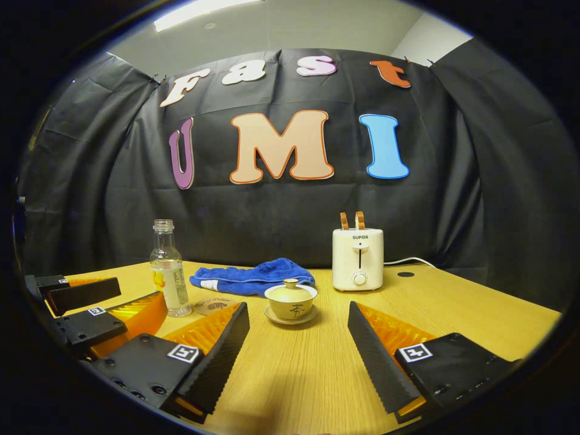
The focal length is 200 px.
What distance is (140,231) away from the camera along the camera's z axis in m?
0.782

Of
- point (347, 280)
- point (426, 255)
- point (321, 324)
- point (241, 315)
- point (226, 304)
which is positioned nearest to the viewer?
point (241, 315)

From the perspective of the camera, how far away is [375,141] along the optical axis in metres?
0.608

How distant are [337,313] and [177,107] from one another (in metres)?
1.202

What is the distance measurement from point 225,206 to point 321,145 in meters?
0.439

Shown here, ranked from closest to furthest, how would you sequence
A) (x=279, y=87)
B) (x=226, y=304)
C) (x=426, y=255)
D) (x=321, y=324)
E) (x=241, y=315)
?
1. (x=241, y=315)
2. (x=321, y=324)
3. (x=226, y=304)
4. (x=426, y=255)
5. (x=279, y=87)

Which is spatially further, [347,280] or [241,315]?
[347,280]

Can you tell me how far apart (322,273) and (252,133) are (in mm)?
639

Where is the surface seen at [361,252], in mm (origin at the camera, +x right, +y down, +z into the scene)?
(165, 92, 413)

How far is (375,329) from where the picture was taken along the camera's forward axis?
0.095 meters

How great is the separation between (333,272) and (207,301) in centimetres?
31.4

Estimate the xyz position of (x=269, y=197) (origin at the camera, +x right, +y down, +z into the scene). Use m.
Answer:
(-0.074, -0.082, 0.675)

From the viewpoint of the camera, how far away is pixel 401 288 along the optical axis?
0.400 metres

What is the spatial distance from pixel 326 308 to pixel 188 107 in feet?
3.620

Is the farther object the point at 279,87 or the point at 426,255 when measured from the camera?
the point at 279,87

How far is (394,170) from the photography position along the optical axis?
1.954 ft

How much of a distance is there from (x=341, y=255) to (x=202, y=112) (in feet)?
2.933

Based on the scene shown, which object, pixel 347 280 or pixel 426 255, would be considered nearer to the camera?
pixel 347 280

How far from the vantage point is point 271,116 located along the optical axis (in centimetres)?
66.1

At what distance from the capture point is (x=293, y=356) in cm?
19.0

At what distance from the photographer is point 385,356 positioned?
0.062 metres

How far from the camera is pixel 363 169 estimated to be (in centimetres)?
62.3

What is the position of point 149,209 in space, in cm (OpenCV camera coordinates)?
(-69.9, -4.8, 76.7)
